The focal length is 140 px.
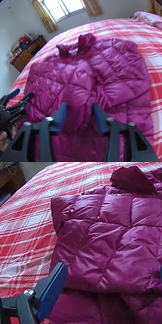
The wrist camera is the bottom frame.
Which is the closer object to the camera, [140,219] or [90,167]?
[140,219]

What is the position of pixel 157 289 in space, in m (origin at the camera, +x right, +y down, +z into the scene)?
(0.063, 0.043, 0.099)

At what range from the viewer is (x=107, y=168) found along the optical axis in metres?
0.508

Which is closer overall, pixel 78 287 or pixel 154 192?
pixel 78 287

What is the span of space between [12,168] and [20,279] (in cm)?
219.6

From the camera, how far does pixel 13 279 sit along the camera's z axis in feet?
0.767

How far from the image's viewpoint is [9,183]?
180.6 centimetres

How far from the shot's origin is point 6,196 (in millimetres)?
1757

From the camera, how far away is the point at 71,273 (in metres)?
0.140

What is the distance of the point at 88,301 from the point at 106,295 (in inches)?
0.83

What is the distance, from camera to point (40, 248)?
277 millimetres

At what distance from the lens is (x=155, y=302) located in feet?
0.320

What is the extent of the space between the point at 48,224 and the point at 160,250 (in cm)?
27.0

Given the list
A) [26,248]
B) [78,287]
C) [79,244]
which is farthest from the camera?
[26,248]

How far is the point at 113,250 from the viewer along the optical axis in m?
0.138

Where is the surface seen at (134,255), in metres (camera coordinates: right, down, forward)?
(0.051, 0.013, 0.125)

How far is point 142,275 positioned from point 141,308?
0.031m

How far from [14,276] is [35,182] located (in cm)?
66.3

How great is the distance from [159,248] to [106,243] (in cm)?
5.7

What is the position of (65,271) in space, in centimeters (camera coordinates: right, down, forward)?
(-1.5, 2.6, 12.5)

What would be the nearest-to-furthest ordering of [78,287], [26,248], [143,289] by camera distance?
[143,289], [78,287], [26,248]

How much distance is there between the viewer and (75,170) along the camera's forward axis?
638mm

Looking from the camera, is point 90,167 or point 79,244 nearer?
point 79,244
